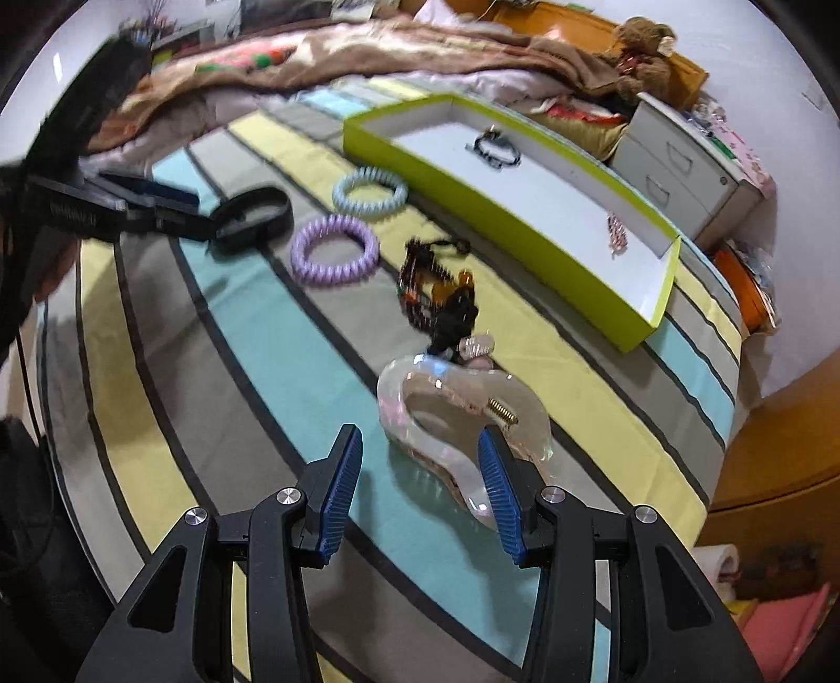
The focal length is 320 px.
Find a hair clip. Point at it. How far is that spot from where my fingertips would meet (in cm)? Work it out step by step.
Where the fingertips would meet: at (420, 442), depth ~ 12.9 cm
Hair clip: at (462, 421), depth ~ 12.7 cm
Ahead = object depth - fingertip depth = 12.7 - 12.9 = -0.2 cm
Right of the fingertips ~ 1.7 cm
Down from the fingertips ~ -0.9 cm
Total distance = sqrt(ahead**2 + right**2 + down**2) = sqrt((-0.2)**2 + 1.7**2 + (-0.9)**2) = 1.9 cm
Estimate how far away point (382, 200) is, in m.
0.211
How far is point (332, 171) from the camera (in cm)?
22.4
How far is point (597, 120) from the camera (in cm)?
68.7
